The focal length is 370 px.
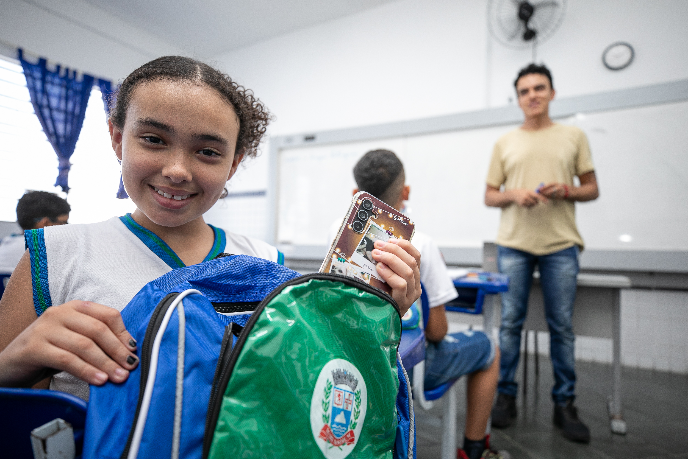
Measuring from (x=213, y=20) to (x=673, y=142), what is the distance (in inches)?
176

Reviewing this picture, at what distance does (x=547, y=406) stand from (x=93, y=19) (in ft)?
17.2

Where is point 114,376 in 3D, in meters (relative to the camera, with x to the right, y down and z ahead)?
(-0.23, 0.15, 0.36)

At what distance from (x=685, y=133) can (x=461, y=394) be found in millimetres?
2427

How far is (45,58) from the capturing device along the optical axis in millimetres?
3504

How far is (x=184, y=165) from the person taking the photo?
0.60 m

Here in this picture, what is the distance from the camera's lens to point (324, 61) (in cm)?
425

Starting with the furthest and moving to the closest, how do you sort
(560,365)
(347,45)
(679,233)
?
(347,45) > (679,233) > (560,365)

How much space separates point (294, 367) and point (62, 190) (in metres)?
4.07

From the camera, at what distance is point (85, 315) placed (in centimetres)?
38

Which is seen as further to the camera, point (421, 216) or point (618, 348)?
point (421, 216)

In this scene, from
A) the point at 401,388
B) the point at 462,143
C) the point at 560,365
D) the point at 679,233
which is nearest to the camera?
the point at 401,388

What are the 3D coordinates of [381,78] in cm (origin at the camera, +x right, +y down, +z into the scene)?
(40, -160, 389)

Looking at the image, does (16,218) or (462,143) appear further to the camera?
(462,143)

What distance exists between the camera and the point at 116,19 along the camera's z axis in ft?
13.2

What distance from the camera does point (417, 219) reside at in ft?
11.7

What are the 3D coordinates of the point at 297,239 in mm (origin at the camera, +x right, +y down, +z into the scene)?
(-528, 117, 4207)

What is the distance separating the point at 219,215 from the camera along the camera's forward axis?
4.88m

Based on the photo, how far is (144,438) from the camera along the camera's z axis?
34 cm

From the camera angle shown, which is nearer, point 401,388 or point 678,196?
point 401,388

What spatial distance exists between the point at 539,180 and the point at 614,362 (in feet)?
3.25

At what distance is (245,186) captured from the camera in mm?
4695

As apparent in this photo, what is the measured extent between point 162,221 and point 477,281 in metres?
1.20
